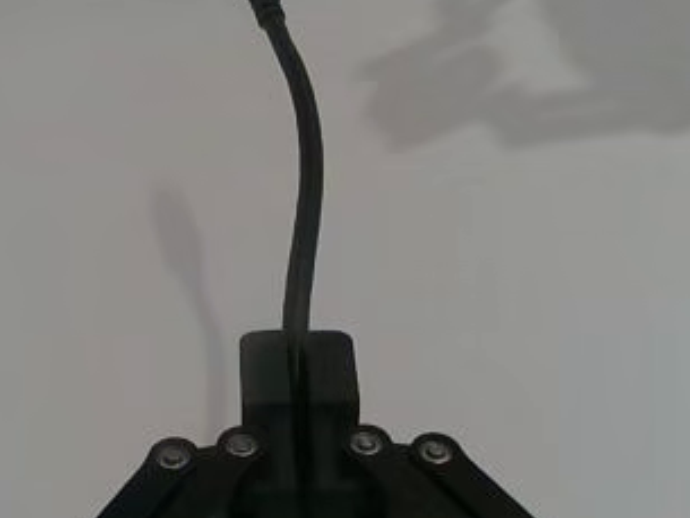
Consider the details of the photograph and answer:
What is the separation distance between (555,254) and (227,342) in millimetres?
118

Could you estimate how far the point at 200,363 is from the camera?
0.314 m

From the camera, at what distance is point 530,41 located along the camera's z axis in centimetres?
35.9

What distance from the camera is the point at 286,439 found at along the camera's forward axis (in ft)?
0.511

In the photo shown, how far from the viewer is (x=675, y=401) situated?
28.0 centimetres

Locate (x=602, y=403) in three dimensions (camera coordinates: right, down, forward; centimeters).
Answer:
(8.0, 4.5, 28.3)

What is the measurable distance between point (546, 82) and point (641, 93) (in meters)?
0.034

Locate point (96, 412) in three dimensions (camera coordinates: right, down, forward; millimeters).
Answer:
(-89, 55, 312)

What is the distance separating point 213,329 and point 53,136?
0.130 metres

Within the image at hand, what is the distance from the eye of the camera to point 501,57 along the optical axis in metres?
0.358

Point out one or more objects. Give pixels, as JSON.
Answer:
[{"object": "cable", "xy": [311, 186]}]

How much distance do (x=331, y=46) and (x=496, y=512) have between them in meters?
0.270

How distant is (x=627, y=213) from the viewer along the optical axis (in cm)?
31.4

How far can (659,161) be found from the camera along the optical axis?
322 millimetres

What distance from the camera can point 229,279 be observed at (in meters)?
0.329
